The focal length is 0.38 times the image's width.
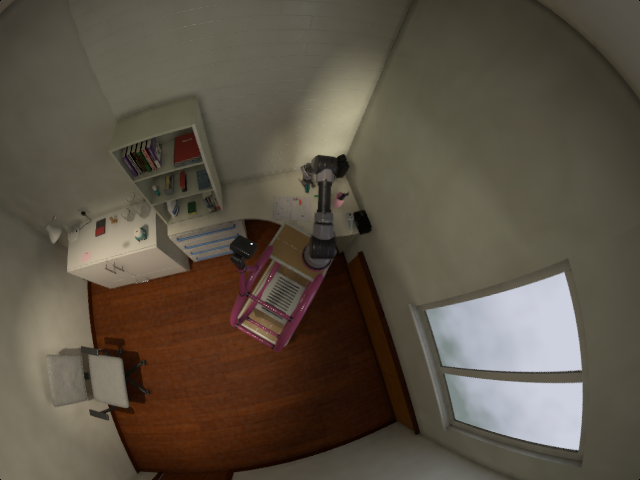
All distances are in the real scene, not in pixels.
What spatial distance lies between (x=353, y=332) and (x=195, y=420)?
1875 mm

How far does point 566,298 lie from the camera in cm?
53.2

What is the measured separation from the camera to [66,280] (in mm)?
1444

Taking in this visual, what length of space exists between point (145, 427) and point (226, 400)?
107.3 centimetres

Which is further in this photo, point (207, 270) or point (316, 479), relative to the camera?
point (207, 270)

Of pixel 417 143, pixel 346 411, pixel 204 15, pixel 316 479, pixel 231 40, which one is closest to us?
pixel 204 15

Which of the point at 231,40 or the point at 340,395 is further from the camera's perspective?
the point at 340,395

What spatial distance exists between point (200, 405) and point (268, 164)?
2.31 m

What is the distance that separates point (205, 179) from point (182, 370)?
1818 millimetres

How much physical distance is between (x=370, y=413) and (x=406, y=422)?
401 millimetres

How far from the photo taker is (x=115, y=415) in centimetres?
141.6

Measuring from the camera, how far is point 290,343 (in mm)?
2149

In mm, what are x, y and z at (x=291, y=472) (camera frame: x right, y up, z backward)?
(-256, -2087, -1431)

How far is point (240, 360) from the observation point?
2000mm

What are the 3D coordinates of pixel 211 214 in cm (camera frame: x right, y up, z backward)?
(-81.9, 19.2, -168.5)

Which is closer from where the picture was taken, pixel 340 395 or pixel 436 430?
pixel 436 430

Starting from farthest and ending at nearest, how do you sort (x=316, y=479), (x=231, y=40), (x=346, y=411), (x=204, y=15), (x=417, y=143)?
(x=346, y=411) → (x=316, y=479) → (x=417, y=143) → (x=231, y=40) → (x=204, y=15)

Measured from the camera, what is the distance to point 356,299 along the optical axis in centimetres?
239.8

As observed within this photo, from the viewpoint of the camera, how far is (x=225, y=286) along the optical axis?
7.309 ft

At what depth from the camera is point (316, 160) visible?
1209mm

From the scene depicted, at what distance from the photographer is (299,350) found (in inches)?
84.23

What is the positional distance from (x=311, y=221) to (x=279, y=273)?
607 mm

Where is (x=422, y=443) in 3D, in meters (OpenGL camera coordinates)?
(0.860, -1.708, -1.378)
